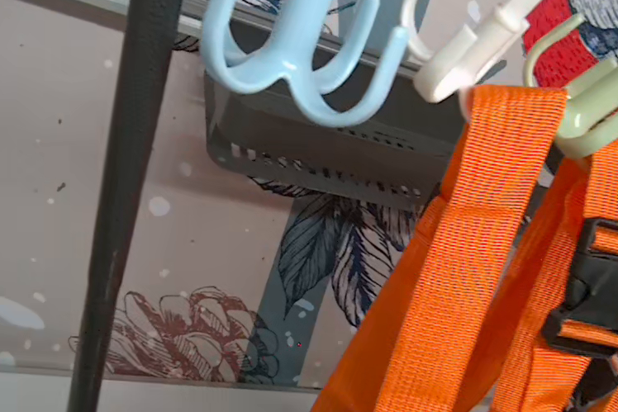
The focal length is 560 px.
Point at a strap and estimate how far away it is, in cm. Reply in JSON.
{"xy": [515, 124], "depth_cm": 23.5}
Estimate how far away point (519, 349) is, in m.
0.282
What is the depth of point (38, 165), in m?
0.565
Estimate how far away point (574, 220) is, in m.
0.273
